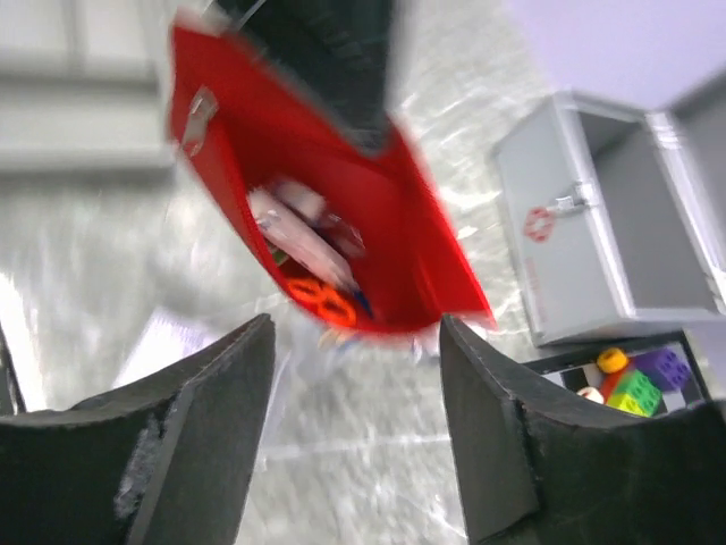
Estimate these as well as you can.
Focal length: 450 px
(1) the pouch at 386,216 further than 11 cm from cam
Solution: Yes.
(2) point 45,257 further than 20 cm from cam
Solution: Yes.
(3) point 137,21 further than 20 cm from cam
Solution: Yes.
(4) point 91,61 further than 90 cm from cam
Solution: No.
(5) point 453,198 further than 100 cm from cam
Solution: No.
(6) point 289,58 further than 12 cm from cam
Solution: Yes.
